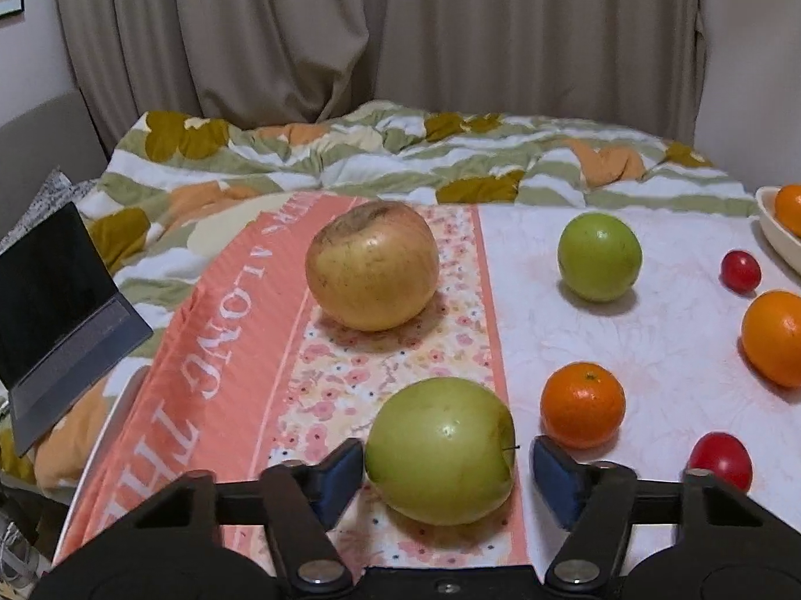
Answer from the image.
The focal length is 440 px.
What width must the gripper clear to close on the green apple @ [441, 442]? approximately 0.048 m
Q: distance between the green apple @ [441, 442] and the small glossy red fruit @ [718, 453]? approximately 0.117 m
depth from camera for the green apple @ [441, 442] approximately 0.128 m
